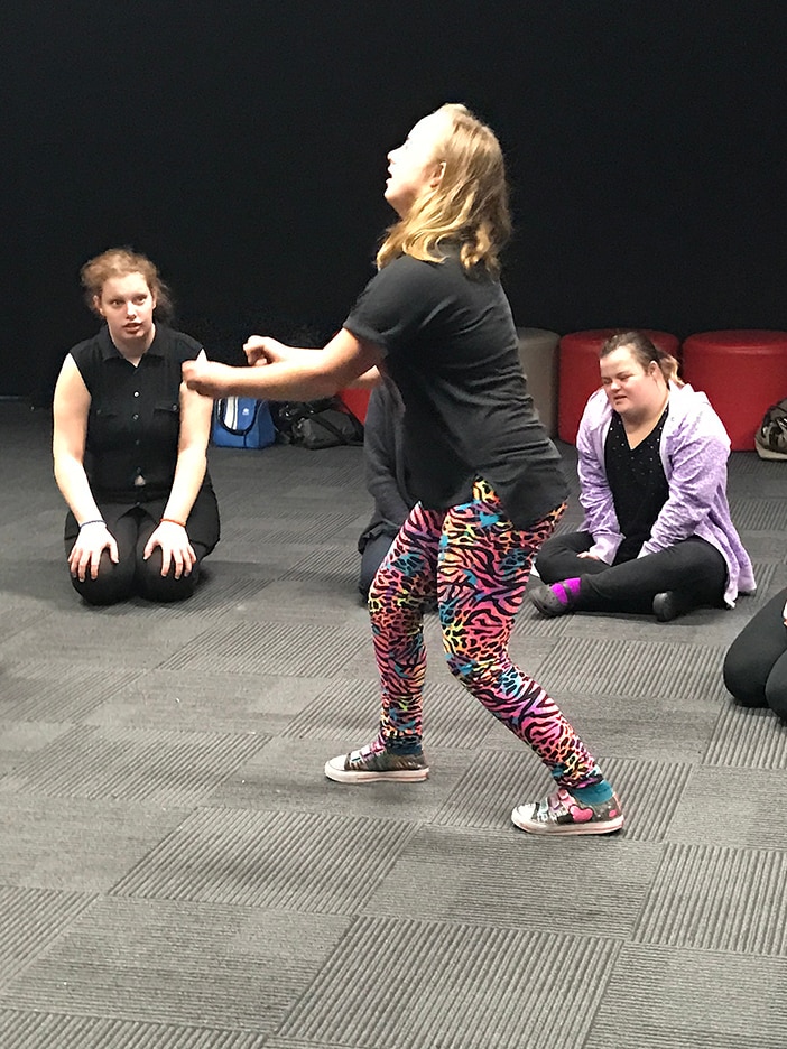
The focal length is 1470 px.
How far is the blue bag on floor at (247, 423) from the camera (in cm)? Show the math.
Opposite edges: (211, 428), (275, 428)
Actual size: about 26.6 cm
Size in pixels = 275 - 211 = 64 px
Depth = focal length * actual size / size in pixels = 1470 * 26.6 / 64 = 611.0 cm
